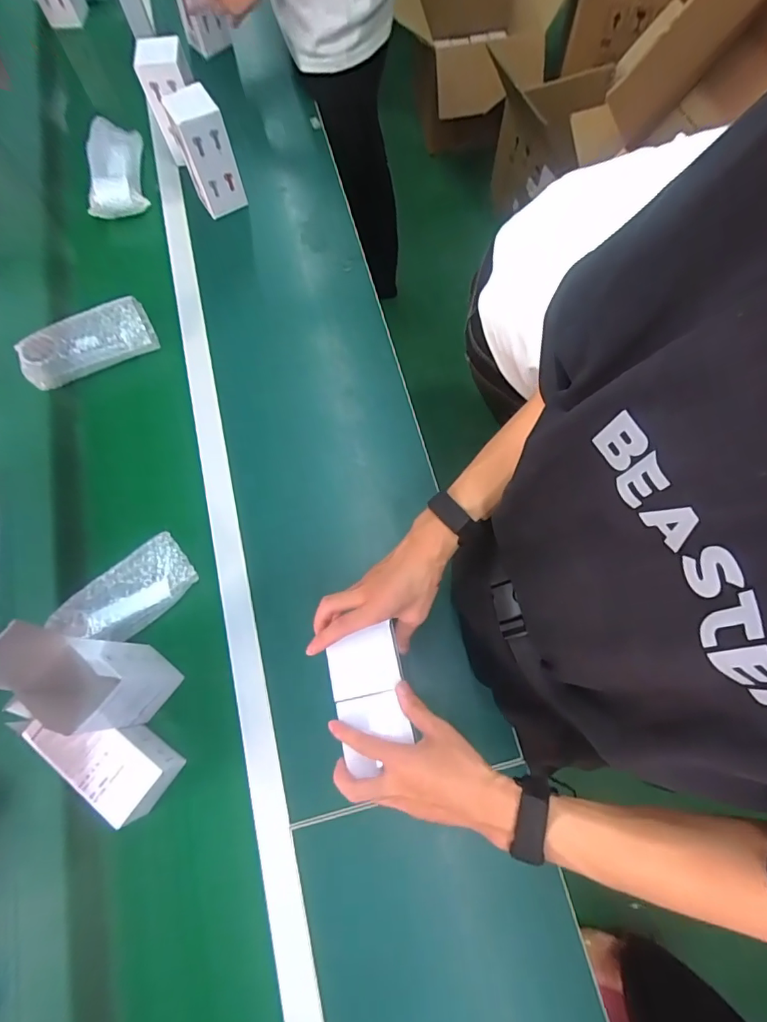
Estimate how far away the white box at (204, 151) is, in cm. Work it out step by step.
Opposite edges: (183, 87), (231, 213)
Real span ≈ 23.5 cm
Apparent span = √((231 − 183)² + (213 − 87)²) = 135 px
Focal length ≈ 490 px
Distance = focal length × real span ÷ apparent span = 490 × 23.5 ÷ 135 = 85.3 cm
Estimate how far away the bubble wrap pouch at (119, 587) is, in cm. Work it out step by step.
Opposite edges: (47, 627), (172, 536)
Real span ≈ 20.7 cm
Apparent span = √((172 − 47)² + (627 − 536)²) = 155 px
Distance = focal length × real span ÷ apparent span = 490 × 20.7 ÷ 155 = 65.4 cm
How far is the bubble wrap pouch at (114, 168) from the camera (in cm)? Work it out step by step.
Opposite edges: (103, 117), (107, 220)
Real span ≈ 19.1 cm
Apparent span = √((107 − 103)² + (220 − 117)²) = 103 px
Distance = focal length × real span ÷ apparent span = 490 × 19.1 ÷ 103 = 90.9 cm
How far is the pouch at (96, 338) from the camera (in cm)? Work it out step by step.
Opposite edges: (20, 369), (149, 319)
Real span ≈ 22.2 cm
Apparent span = √((149 − 20)² + (369 − 319)²) = 138 px
Distance = focal length × real span ÷ apparent span = 490 × 22.2 ÷ 138 = 78.8 cm
